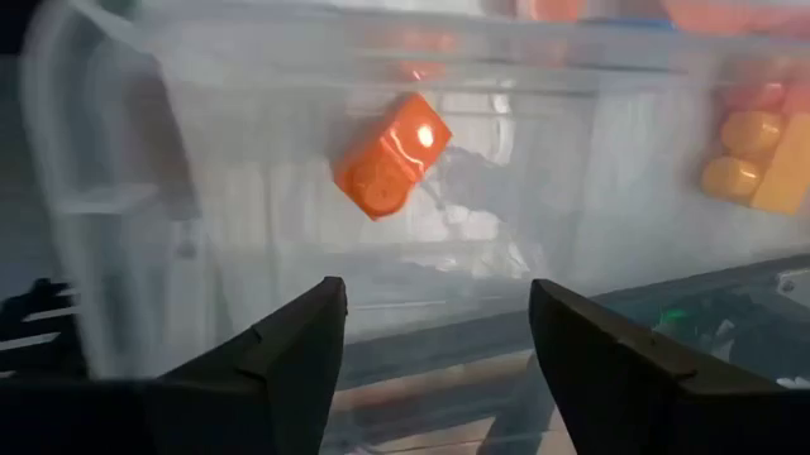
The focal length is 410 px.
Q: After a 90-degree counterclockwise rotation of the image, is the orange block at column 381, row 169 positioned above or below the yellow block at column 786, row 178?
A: below
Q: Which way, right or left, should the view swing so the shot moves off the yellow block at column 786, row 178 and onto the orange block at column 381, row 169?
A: left
